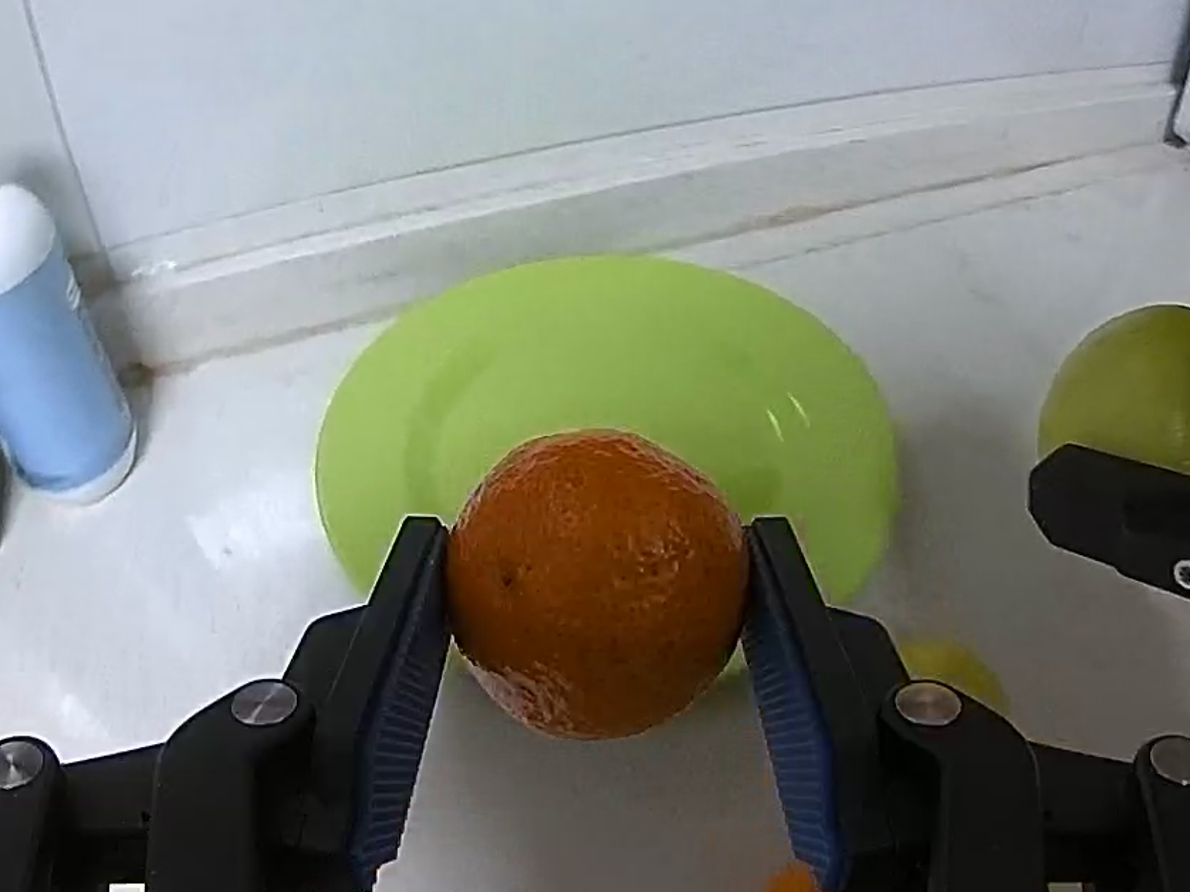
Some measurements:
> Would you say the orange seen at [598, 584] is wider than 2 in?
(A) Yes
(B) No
(B)
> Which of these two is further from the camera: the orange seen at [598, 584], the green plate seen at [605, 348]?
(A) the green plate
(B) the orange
(A)
